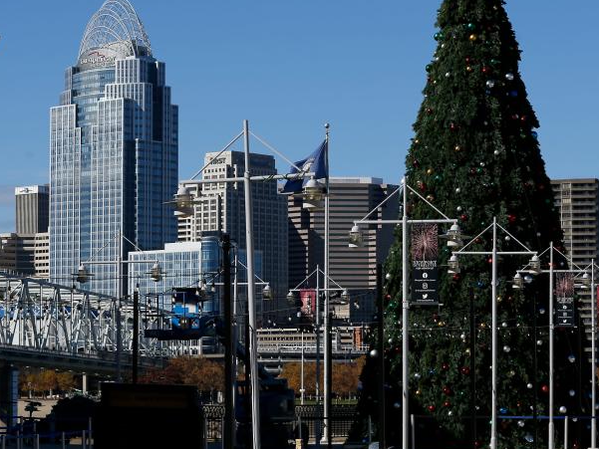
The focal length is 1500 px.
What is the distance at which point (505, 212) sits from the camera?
49.0m

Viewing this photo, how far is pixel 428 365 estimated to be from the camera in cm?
4937

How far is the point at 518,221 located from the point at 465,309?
3331 millimetres

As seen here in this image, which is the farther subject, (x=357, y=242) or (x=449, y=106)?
(x=449, y=106)

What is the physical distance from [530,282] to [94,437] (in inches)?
1328

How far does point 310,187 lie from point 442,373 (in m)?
24.0

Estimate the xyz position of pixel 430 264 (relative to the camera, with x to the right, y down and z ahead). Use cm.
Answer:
(292, 89, 3382)

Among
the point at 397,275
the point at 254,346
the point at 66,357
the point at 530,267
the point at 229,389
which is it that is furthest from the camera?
the point at 66,357

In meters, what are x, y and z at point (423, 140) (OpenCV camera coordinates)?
(4.12, -2.79, 50.32)

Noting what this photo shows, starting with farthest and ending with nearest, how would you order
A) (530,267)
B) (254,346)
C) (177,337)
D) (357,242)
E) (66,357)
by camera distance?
(66,357) → (177,337) → (530,267) → (357,242) → (254,346)

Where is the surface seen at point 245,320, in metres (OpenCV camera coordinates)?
(-1.83, 3.25, 51.18)

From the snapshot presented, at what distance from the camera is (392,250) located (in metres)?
49.6

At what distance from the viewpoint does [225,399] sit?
2091 centimetres

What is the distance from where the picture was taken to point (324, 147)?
127ft

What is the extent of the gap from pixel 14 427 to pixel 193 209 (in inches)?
1023

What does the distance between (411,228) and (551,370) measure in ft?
35.1

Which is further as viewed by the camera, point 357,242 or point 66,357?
point 66,357

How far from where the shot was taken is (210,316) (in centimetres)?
6140

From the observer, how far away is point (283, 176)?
2735 cm

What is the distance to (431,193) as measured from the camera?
4965 cm

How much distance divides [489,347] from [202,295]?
31.4ft

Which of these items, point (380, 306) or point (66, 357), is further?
point (66, 357)

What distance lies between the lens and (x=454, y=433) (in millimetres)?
48594
